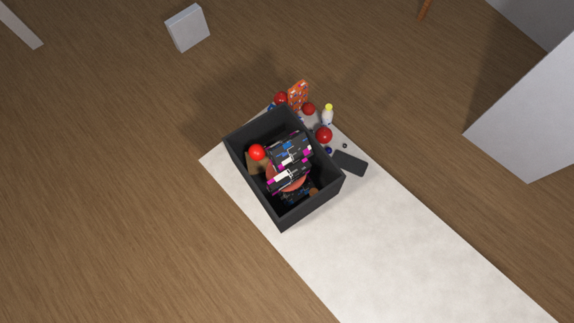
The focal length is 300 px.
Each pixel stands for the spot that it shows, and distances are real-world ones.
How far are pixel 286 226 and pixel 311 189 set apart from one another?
0.585ft

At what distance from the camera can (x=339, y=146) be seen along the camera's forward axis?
138.2cm

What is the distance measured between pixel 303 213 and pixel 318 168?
232 millimetres

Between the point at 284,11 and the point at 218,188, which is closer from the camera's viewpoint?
the point at 218,188

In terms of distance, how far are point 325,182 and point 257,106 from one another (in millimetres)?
1139

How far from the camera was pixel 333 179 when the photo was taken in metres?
1.205

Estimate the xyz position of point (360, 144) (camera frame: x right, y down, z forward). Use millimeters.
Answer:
(518, -120, 2111)

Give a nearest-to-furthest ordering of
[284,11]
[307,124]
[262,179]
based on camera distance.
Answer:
[262,179]
[307,124]
[284,11]

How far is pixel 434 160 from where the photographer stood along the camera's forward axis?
205.1cm

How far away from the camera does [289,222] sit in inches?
45.41

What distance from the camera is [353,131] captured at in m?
2.155

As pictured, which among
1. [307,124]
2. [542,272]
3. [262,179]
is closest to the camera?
[262,179]

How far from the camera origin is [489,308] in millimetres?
1107

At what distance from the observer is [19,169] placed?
2.095 metres

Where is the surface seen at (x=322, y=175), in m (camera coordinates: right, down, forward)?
(0.155, 0.060, 1.305)

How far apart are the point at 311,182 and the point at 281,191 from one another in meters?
0.133

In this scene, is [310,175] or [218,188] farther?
[218,188]

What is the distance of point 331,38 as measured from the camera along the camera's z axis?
98.64 inches

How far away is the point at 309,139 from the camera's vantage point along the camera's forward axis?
46.99 inches

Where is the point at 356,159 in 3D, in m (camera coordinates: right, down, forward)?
(0.313, -0.007, 1.345)

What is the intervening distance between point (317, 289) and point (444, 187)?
4.197ft

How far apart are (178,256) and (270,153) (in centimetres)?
112.0

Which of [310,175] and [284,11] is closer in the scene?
[310,175]
